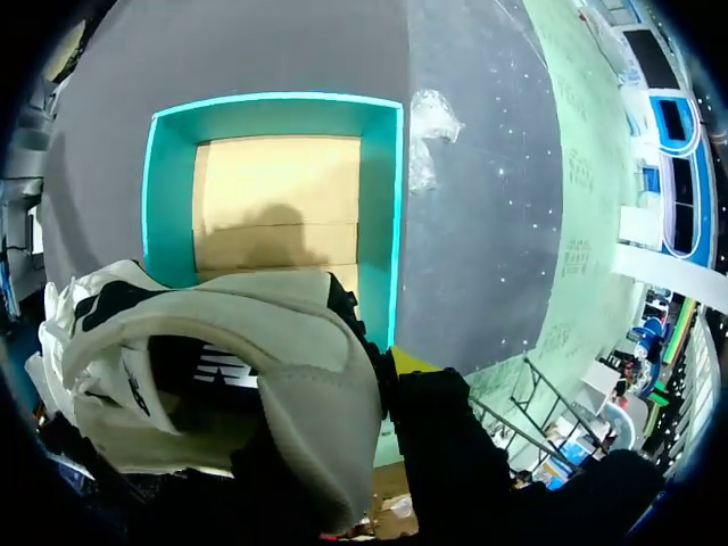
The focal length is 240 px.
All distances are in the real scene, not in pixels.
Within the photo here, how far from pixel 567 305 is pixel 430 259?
6.530 ft

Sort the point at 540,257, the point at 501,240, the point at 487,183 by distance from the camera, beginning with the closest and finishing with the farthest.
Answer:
the point at 487,183 → the point at 501,240 → the point at 540,257

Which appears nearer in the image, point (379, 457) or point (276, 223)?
point (276, 223)

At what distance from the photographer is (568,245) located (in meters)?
1.686

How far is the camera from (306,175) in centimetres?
34.7

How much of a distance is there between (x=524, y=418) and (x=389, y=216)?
12.460ft

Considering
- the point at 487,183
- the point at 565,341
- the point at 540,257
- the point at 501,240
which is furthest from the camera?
the point at 565,341

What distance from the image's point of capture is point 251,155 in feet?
1.037

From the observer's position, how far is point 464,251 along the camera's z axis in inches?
48.69

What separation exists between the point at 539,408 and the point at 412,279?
343.7 centimetres

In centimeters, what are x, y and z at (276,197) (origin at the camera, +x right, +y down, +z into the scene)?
(-14.1, -9.9, 34.2)

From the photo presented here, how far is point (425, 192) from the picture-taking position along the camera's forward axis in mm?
1090

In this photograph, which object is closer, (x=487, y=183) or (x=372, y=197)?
(x=372, y=197)

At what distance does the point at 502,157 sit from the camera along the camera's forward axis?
1.120m

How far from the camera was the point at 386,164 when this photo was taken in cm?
27.4

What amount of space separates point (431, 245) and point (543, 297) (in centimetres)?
127.1

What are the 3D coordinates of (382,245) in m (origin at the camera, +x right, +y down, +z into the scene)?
(0.016, -0.021, 0.294)

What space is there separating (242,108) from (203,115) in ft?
0.173

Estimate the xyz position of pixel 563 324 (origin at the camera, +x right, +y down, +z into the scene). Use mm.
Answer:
(2166, 702, 1973)

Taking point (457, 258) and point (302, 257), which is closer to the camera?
point (302, 257)

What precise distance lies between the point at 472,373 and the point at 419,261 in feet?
3.847

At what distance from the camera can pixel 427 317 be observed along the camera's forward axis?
1268mm

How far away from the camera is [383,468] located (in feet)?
5.446
